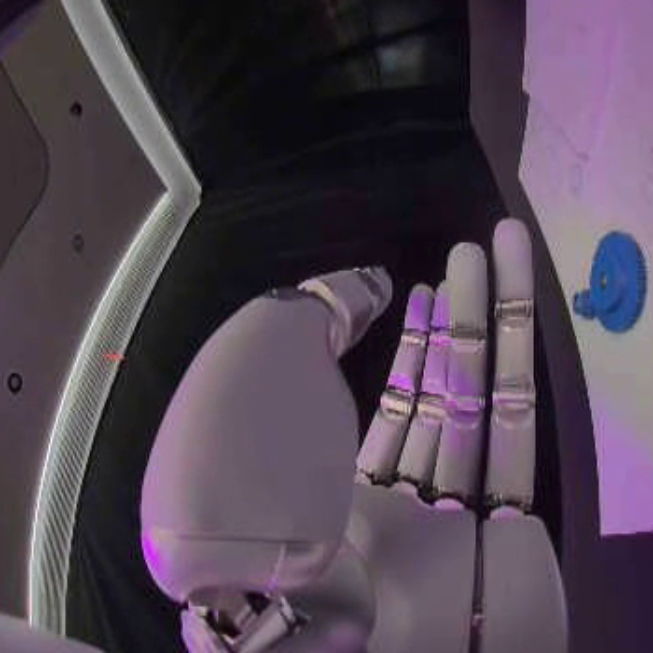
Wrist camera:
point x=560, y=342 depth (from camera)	0.21 meters
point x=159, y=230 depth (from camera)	1.33 meters
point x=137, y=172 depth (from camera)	1.26 meters
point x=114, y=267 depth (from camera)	1.15 meters
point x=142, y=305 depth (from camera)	1.22 meters
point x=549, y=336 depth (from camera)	0.24 meters
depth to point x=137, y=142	1.26 meters
